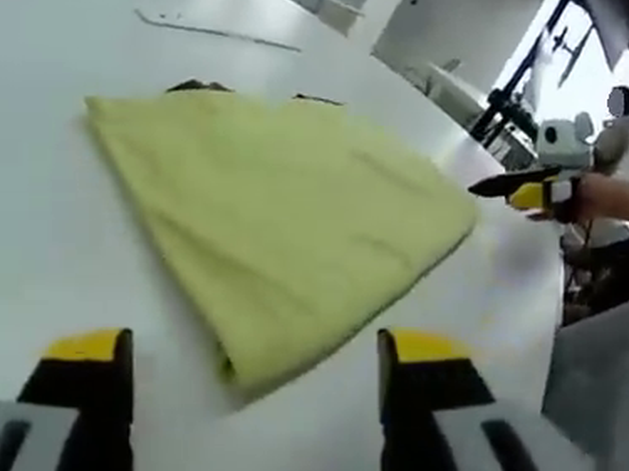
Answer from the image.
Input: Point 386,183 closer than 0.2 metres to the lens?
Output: no
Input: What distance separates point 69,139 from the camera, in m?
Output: Seen from the camera, point 69,139 lies at a depth of 0.164 metres.
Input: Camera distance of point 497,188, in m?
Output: Point 497,188 is at a depth of 0.418 metres.
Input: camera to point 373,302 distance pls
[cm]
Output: The distance between the lens and point 373,302 is 20.9 centimetres.
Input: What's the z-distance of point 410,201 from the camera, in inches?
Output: Point 410,201 has a depth from the camera of 13.1 inches.
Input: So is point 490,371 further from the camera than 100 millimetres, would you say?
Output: yes
